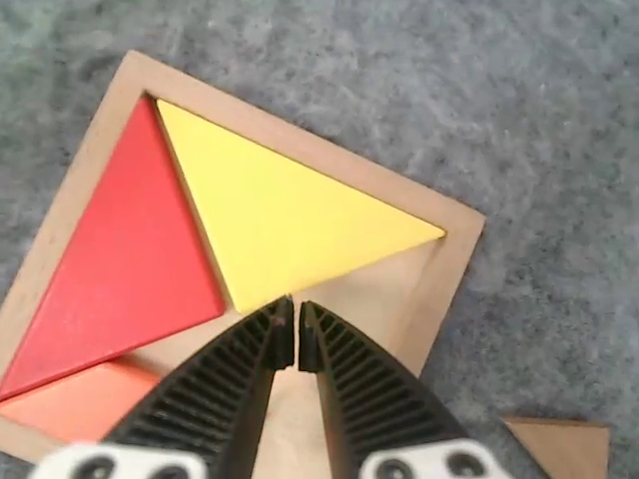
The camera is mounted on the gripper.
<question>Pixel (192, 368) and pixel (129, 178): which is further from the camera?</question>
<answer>Pixel (129, 178)</answer>
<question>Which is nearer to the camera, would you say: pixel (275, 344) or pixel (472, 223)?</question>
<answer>Pixel (275, 344)</answer>
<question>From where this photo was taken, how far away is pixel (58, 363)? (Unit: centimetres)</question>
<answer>12.9 cm</answer>
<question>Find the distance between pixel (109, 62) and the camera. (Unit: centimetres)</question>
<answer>14.2 cm</answer>
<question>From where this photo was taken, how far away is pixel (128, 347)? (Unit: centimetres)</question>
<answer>13.1 cm</answer>
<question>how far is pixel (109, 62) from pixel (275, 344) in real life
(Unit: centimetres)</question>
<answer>10.2 cm</answer>
